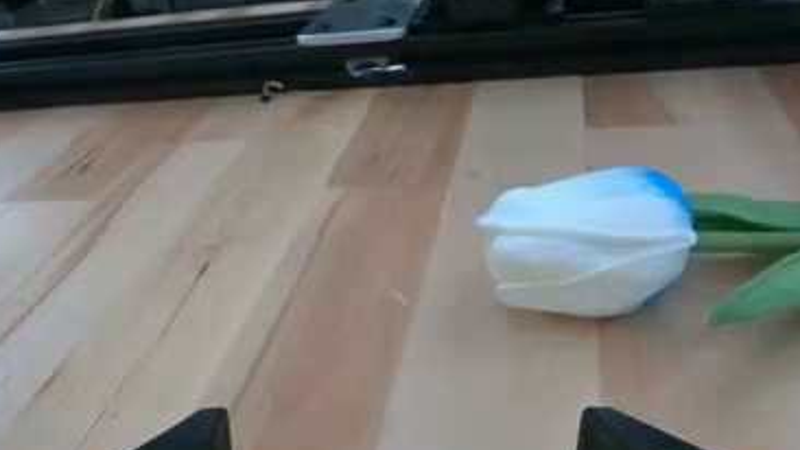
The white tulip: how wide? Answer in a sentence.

The span of the white tulip from edge to edge is 43mm.

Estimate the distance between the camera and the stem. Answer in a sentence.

The range from the camera to the stem is 173mm.

